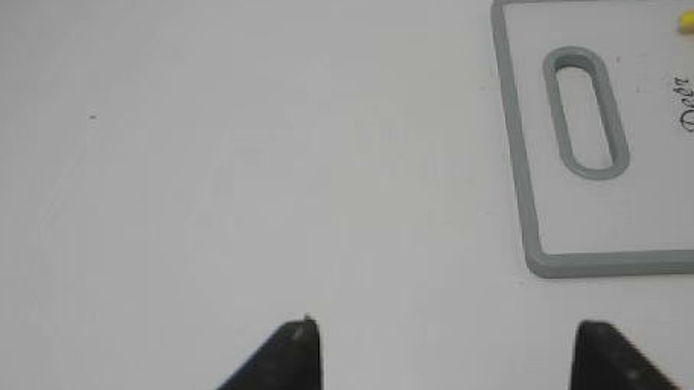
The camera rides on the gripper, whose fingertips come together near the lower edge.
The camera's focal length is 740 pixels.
Distance from the claw tips to the board @ (656, 261) is estimated at 29.1 centimetres.
